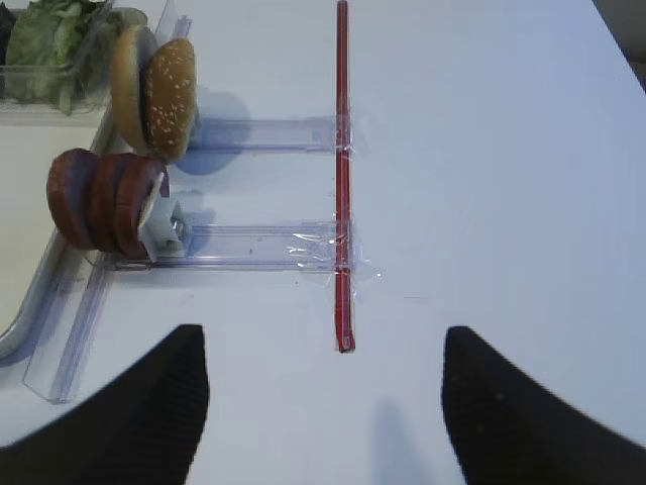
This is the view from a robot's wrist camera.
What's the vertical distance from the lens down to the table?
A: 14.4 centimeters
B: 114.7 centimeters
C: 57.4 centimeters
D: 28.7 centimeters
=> D
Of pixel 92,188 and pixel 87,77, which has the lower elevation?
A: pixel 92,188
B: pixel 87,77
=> B
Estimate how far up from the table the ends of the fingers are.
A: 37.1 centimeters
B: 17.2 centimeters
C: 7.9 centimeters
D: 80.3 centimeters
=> B
